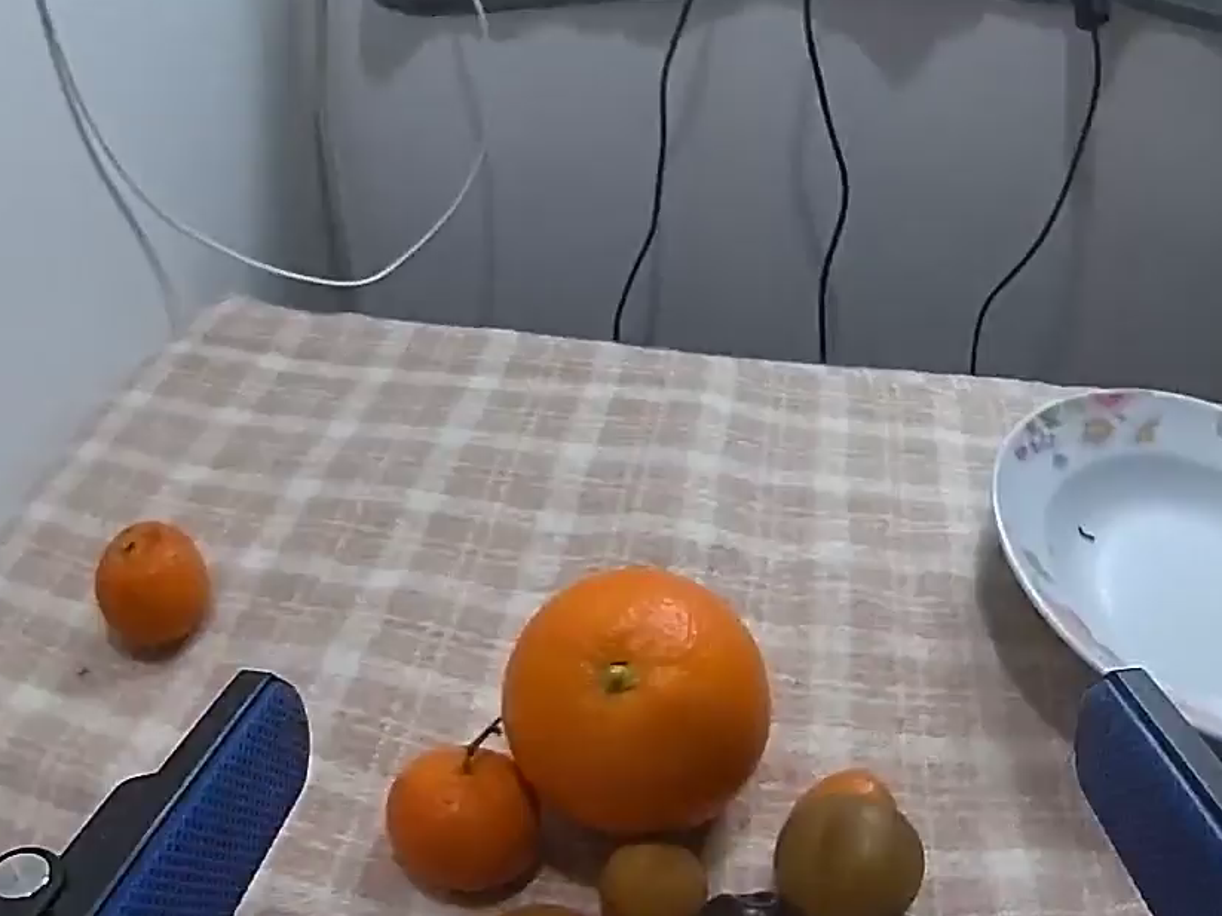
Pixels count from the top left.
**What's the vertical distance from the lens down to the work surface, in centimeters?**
21.3 centimetres

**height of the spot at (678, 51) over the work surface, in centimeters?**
9.4 centimetres

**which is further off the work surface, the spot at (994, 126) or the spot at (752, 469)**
The spot at (994, 126)

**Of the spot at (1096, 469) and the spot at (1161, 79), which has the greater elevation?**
The spot at (1161, 79)

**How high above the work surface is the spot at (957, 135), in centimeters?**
6.3 centimetres

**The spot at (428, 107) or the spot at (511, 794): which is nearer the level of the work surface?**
The spot at (511, 794)

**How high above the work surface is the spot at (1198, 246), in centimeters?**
1.7 centimetres

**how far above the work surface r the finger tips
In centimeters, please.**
11.0 centimetres

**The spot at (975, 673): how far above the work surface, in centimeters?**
0.0 centimetres

